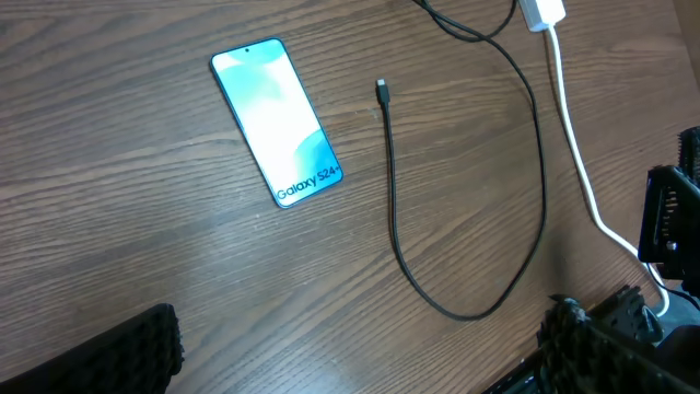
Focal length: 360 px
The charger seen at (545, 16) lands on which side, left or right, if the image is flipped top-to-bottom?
right
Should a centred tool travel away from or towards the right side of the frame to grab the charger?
towards
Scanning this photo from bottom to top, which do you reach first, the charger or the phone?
the phone
